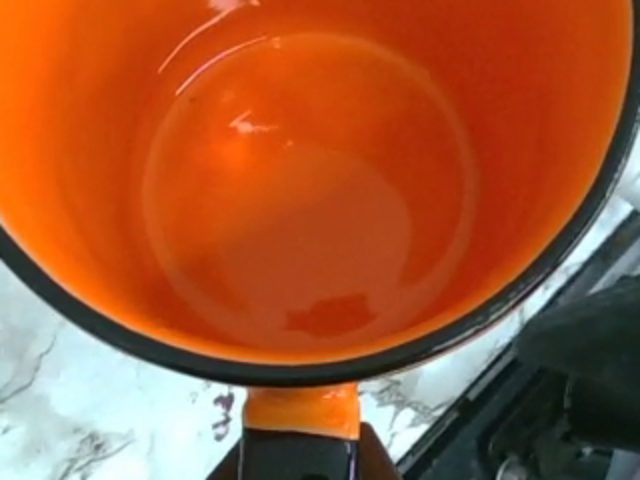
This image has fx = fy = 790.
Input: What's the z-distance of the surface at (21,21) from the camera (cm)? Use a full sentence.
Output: The camera sees the surface at (21,21) at a depth of 11.8 cm.
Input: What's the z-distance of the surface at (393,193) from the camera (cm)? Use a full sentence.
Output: The camera sees the surface at (393,193) at a depth of 14.8 cm.
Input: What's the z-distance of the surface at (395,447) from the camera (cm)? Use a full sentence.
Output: The camera sees the surface at (395,447) at a depth of 38.3 cm.
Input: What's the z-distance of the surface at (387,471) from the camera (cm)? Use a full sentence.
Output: The camera sees the surface at (387,471) at a depth of 11.4 cm.
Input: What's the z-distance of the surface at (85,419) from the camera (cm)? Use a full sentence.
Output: The camera sees the surface at (85,419) at a depth of 26.8 cm.
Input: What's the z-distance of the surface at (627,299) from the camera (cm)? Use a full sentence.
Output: The camera sees the surface at (627,299) at a depth of 24.2 cm.
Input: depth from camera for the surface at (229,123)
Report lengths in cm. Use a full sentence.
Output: The camera is separated from the surface at (229,123) by 15.4 cm.
